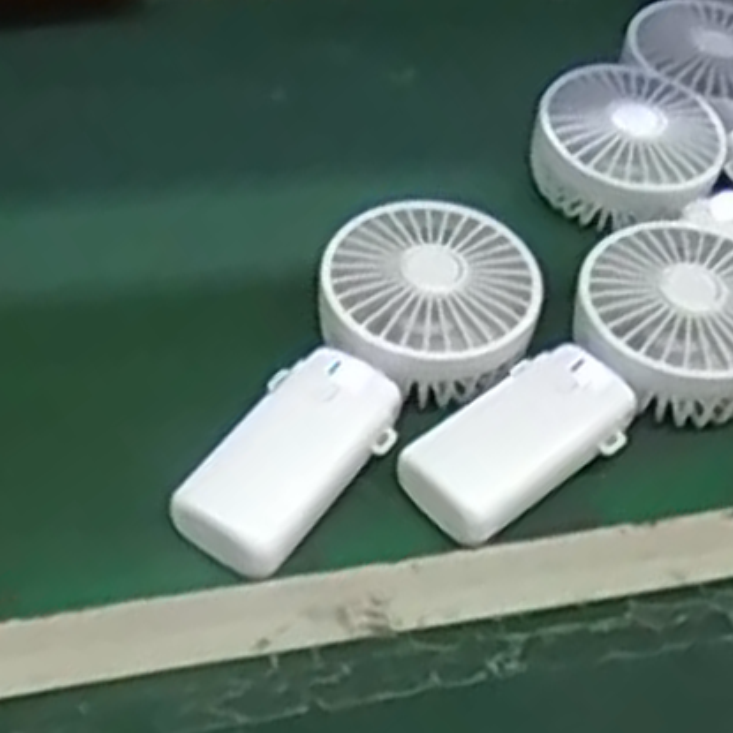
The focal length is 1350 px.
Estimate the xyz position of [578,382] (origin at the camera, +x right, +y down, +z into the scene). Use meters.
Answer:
(0.082, 0.006, 0.523)

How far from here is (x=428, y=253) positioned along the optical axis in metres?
0.543

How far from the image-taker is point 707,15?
68.4cm

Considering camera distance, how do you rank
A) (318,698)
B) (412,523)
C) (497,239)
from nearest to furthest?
(318,698) < (412,523) < (497,239)

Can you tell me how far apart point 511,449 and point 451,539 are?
0.131ft

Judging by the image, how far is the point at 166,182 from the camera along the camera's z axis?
24.56 inches

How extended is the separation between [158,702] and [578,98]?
0.339 metres

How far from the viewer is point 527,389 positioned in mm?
519

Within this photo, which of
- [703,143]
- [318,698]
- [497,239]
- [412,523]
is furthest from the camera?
[703,143]

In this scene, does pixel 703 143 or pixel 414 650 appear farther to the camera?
pixel 703 143

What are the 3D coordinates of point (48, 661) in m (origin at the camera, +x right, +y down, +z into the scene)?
(-0.102, 0.094, 0.440)

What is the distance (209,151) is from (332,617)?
268 millimetres

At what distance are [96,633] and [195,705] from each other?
0.044 metres

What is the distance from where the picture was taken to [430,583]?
0.479 metres

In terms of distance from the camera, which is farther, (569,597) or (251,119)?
(251,119)

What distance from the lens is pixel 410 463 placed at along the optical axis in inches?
19.68

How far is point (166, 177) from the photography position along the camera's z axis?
625 millimetres

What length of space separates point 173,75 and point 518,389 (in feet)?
0.883

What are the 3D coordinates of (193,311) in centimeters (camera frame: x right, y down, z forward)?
(-7.4, -2.4, 57.8)

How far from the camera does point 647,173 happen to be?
1.990 ft

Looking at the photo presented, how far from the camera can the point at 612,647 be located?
46.4 cm

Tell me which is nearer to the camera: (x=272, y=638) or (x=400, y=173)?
(x=272, y=638)

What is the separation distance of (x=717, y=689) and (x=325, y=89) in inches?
14.62
